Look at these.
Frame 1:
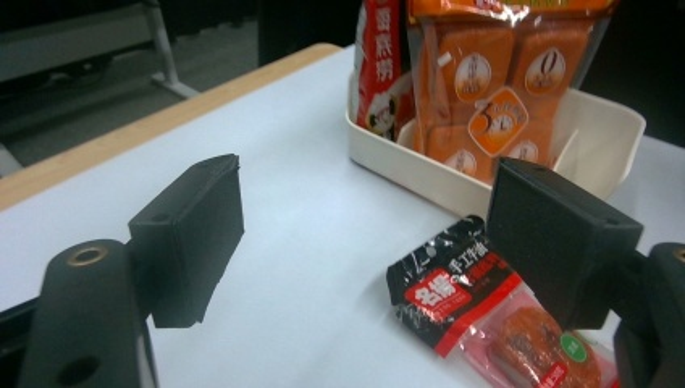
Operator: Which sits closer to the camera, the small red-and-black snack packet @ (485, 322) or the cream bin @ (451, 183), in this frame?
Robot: The small red-and-black snack packet.
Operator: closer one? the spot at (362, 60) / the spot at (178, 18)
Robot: The spot at (362, 60).
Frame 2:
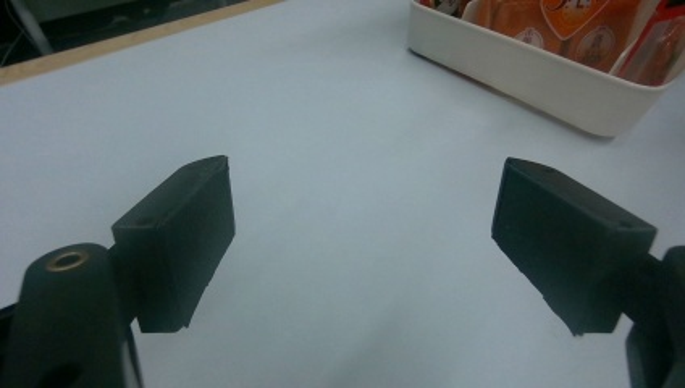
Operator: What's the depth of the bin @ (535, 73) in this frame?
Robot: ~279 mm.
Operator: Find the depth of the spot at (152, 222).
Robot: ~69 mm.
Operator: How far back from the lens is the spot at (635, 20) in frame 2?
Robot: ~285 mm.
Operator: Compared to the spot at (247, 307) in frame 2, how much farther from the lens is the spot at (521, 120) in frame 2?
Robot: ~126 mm.
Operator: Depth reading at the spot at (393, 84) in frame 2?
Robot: ~323 mm.
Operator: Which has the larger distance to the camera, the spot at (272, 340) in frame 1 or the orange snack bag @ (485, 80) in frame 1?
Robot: The orange snack bag @ (485, 80) in frame 1.
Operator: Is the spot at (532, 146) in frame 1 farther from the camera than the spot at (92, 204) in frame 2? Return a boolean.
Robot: True
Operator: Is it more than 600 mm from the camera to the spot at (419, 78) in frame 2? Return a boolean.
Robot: False
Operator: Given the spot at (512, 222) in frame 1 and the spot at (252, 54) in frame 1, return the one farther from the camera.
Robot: The spot at (252, 54) in frame 1.
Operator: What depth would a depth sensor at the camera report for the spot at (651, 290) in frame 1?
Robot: ~64 mm.
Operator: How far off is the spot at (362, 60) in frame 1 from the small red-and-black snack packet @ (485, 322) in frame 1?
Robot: ~224 mm.
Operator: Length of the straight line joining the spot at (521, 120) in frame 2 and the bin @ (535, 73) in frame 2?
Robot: ~38 mm.
